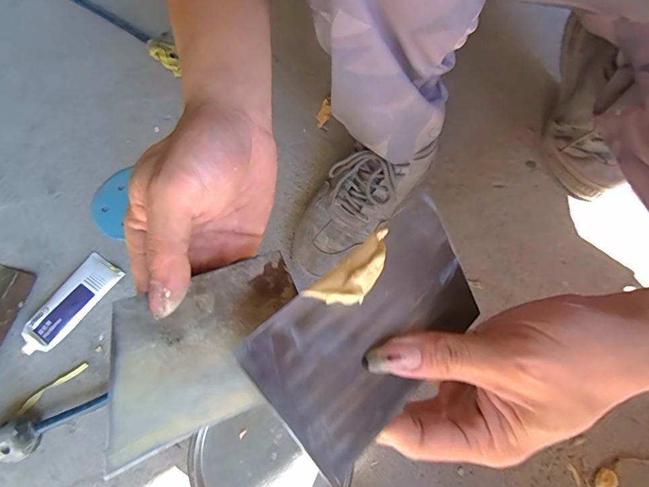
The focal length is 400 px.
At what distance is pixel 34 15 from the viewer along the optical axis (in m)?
0.662

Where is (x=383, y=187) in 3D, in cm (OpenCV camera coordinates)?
(6.7, -6.5, 47.8)

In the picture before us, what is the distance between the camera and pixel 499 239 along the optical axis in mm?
552

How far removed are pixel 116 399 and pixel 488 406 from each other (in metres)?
0.176

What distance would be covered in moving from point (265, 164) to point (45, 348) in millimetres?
416

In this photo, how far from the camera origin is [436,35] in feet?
0.913

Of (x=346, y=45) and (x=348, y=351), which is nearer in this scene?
(x=348, y=351)

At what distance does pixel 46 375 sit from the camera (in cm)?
46.6

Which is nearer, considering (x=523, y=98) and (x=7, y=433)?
(x=7, y=433)

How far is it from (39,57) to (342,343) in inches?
29.18

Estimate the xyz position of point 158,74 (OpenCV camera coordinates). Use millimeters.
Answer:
(-270, -274, 627)

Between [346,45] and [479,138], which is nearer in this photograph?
[346,45]

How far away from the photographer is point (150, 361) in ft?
0.608

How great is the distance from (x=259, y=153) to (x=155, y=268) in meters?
0.092

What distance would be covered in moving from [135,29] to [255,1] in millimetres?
513

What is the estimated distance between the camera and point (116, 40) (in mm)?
642

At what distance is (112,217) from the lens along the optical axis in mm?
532

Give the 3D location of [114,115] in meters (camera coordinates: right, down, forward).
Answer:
(-0.330, -0.201, 0.602)

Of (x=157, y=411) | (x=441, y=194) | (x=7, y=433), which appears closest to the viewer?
(x=157, y=411)

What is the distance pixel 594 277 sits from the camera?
548 mm

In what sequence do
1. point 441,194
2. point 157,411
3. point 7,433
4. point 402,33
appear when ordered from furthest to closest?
1. point 441,194
2. point 7,433
3. point 402,33
4. point 157,411

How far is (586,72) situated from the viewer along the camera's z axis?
1.701ft

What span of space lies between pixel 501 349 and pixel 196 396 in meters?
0.144
